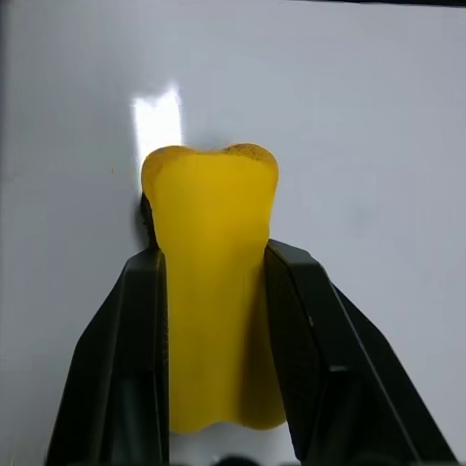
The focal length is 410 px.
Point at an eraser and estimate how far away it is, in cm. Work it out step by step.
Position in the image: (212, 284)
Endpoints: (209, 151), (219, 422)
Size in the image = √((219 - 209)² + (422 - 151)²) = 271 px
Physical size ≈ 6.2 cm
Distance = focal length · physical size / size in the image = 410 · 6.2 / 271 = 9.4 cm
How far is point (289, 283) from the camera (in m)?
0.08
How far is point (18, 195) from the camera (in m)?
0.11
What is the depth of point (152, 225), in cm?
10.9
